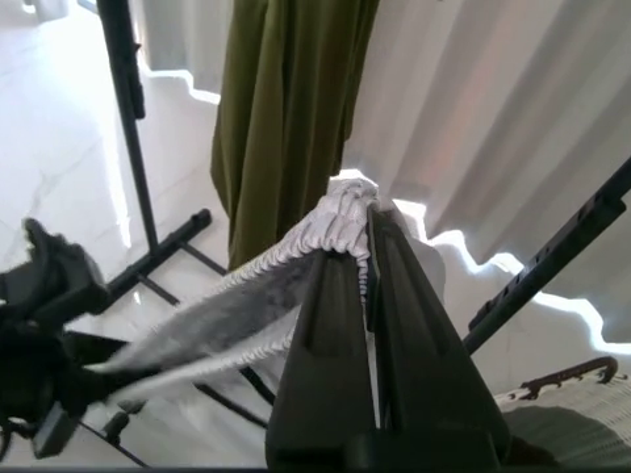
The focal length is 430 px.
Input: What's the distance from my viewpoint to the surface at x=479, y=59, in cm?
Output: 98.5 centimetres, roughly.
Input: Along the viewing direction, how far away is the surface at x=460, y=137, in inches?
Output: 44.3 inches from the camera.
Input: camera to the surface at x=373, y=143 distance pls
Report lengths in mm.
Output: Its depth is about 1347 millimetres.
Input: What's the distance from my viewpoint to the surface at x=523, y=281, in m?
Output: About 0.512 metres from the camera.
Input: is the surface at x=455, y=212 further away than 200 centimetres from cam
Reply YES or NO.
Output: NO
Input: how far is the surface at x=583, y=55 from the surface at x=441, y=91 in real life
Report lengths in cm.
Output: I'd say 32.6 centimetres.
